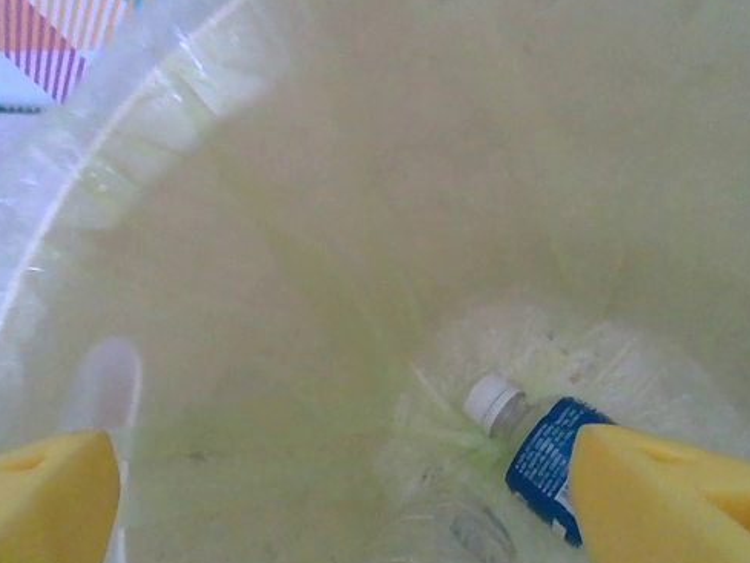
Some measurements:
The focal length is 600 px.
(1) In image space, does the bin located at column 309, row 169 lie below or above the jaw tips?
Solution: above
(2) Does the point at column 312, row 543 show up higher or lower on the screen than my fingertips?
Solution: lower
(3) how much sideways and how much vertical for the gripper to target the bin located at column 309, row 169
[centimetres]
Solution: 1.0cm left / 0.1cm up
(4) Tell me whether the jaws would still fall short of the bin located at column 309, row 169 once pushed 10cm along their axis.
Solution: yes
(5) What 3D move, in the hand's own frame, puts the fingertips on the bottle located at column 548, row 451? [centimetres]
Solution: 10.7cm right / 16.1cm down / 15.6cm forward
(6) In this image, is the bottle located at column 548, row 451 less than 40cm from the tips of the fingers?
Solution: yes
